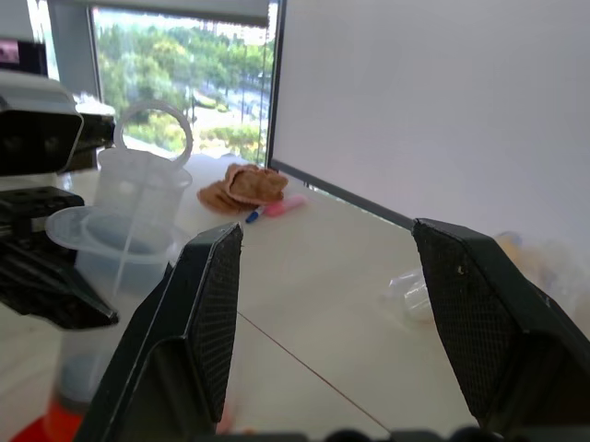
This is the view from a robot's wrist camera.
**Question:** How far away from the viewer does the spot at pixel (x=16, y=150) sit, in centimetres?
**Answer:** 16.9 cm

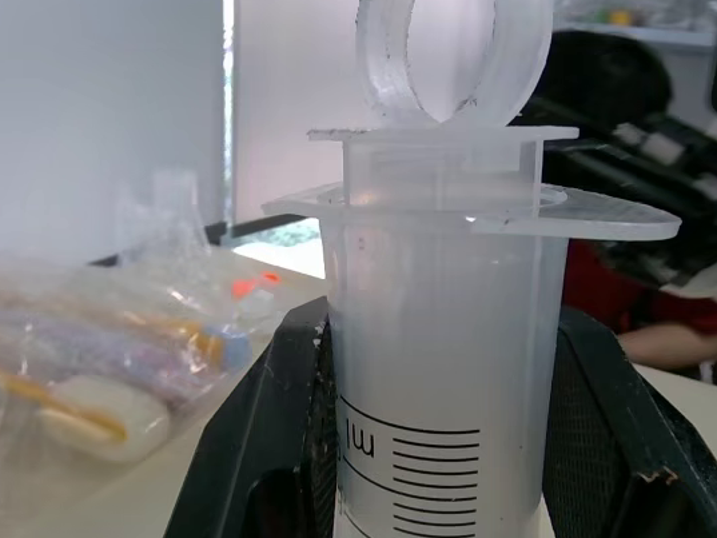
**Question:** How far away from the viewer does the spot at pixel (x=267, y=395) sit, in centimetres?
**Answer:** 7.1 cm

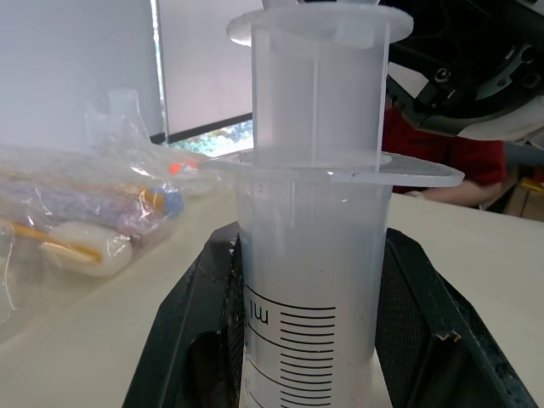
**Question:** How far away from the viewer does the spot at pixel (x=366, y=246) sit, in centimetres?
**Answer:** 7.3 cm

